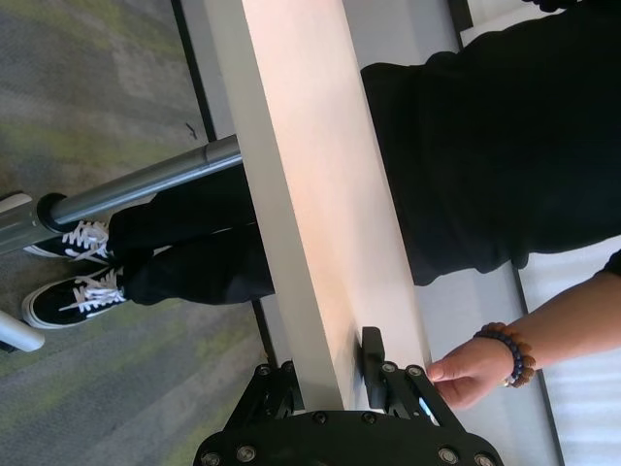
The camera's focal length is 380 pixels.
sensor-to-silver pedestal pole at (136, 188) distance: 40 cm
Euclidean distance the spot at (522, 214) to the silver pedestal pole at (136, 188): 47 cm
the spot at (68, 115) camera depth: 99 cm
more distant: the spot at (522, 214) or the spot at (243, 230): the spot at (243, 230)
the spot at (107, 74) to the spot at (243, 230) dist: 78 cm
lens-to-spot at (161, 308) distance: 114 cm
